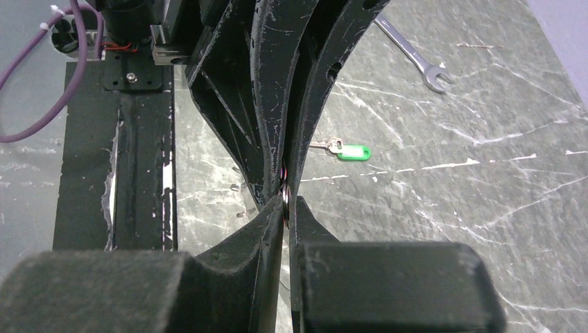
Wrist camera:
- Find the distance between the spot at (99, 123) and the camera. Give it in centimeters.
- That's 36.2cm.
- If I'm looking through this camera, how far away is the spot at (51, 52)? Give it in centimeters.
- 38.5cm from the camera.
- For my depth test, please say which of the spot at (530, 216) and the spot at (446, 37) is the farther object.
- I think the spot at (446, 37).
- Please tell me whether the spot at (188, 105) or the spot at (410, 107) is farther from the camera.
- Farther: the spot at (410, 107)
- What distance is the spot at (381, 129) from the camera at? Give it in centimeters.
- About 44.0cm.
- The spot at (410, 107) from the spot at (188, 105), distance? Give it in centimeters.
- Around 32.7cm, point to point.
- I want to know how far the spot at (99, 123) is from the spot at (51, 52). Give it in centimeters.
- 12.5cm
